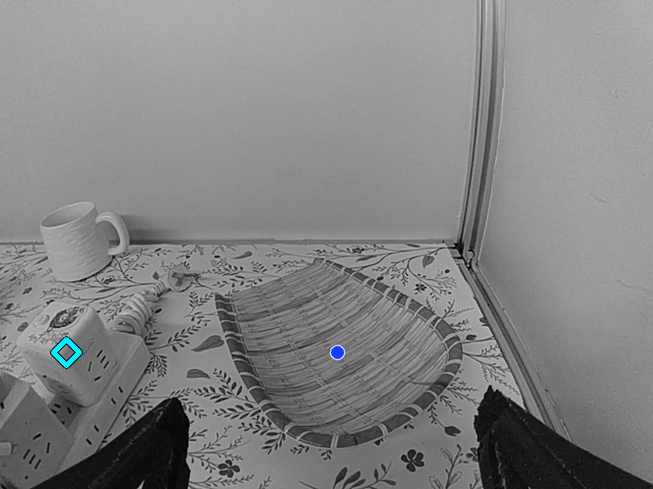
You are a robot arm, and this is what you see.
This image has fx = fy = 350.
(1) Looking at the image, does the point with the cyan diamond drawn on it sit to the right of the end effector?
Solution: No
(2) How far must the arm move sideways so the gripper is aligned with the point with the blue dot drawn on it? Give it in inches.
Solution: Right 0.3 inches
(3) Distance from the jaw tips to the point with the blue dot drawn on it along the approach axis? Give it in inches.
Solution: 6.4 inches
